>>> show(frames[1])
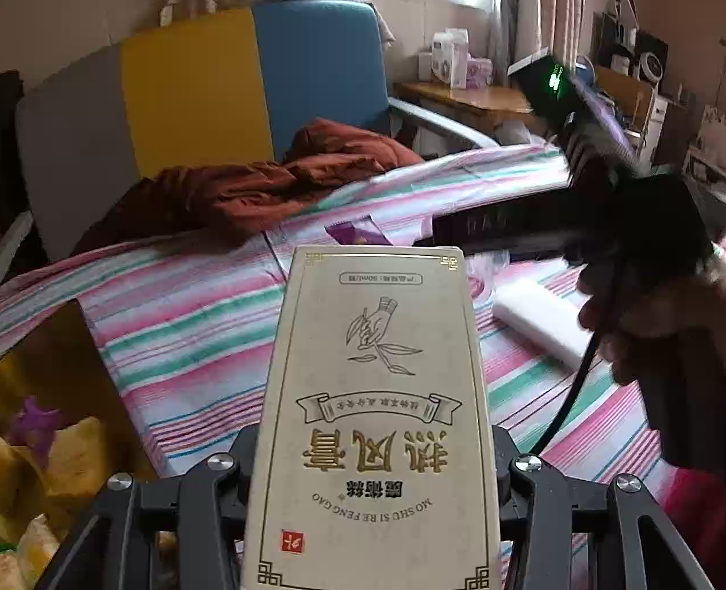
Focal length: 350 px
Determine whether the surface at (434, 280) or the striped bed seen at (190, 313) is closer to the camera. the surface at (434, 280)
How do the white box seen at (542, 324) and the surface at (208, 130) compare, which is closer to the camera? the white box seen at (542, 324)
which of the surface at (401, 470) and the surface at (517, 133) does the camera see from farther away the surface at (517, 133)
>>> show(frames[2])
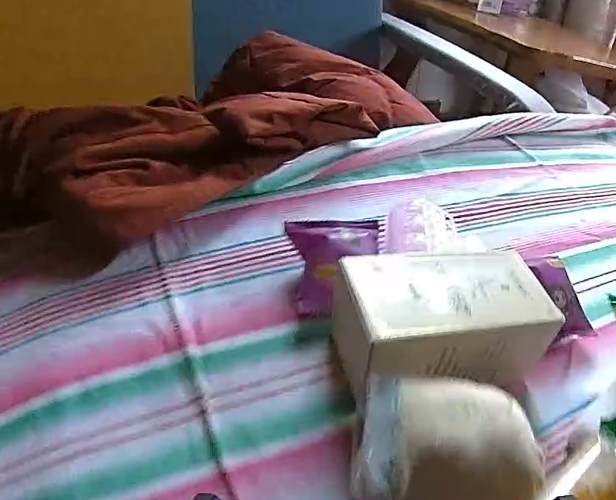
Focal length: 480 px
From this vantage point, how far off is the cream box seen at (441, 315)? 19.6 centimetres
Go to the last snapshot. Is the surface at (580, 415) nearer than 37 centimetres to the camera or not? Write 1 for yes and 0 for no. 1
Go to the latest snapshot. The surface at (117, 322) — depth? 24.8 centimetres
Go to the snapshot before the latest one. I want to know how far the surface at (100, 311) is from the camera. 31.4 centimetres
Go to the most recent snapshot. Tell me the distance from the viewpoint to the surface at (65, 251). 29.2 centimetres
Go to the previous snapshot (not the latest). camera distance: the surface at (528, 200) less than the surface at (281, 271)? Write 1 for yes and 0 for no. 1
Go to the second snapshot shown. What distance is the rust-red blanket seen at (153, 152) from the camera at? 31.4 centimetres
